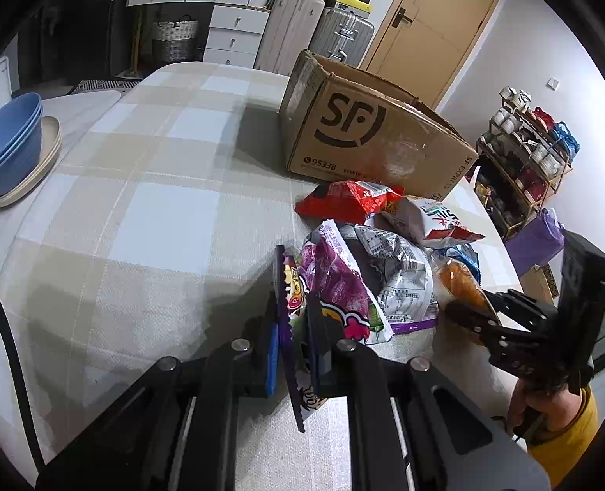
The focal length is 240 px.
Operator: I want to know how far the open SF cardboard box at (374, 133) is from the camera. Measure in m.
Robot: About 0.186 m
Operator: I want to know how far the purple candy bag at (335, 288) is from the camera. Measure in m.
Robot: About 0.127 m
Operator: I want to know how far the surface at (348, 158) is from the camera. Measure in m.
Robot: About 0.208 m
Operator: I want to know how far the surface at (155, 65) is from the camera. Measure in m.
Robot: About 1.059 m
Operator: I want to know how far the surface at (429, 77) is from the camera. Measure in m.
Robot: About 1.681 m
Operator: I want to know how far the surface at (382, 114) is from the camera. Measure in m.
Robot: About 0.171 m
